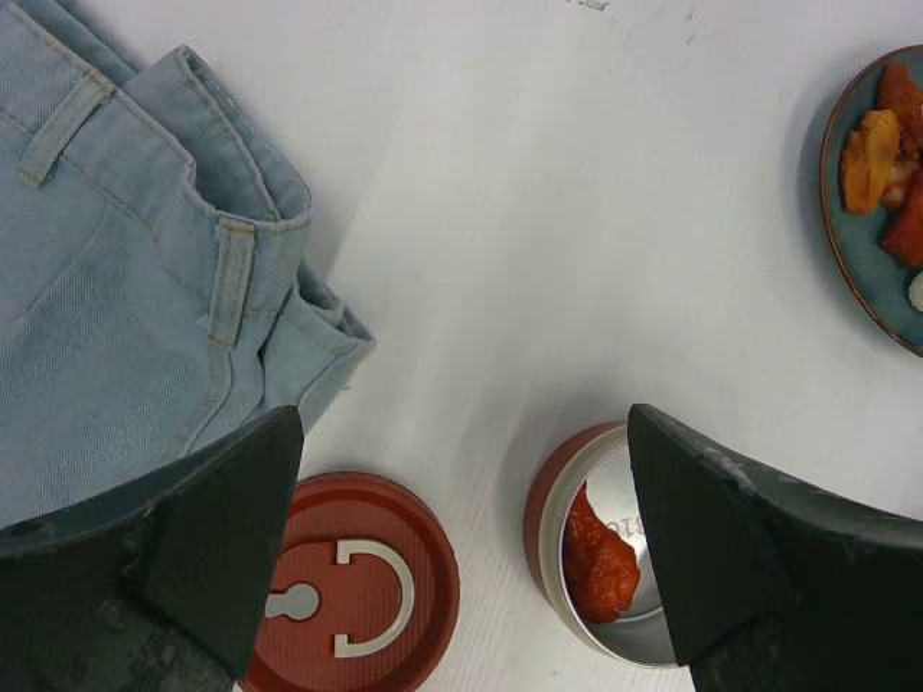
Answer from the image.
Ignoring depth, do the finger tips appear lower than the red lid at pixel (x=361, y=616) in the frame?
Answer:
No.
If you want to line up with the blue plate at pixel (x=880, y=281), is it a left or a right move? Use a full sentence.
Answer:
Relative to the gripper, the blue plate at pixel (x=880, y=281) is on the right.
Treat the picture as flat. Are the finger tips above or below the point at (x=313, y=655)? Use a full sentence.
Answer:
The finger tips appear above the point at (x=313, y=655) in the picture.
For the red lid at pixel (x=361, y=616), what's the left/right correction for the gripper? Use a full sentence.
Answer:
For the fingers to line up with the red lid at pixel (x=361, y=616), the hand should shift 4.9 centimeters left.
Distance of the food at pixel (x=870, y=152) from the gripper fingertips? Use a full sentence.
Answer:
The gap between the jaw tips and the food at pixel (x=870, y=152) is about 33.7 centimeters.
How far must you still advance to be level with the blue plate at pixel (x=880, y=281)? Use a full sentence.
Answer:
Along the gripper's pointing direction, the blue plate at pixel (x=880, y=281) lies ahead of the fingertips by 17.0 centimeters.
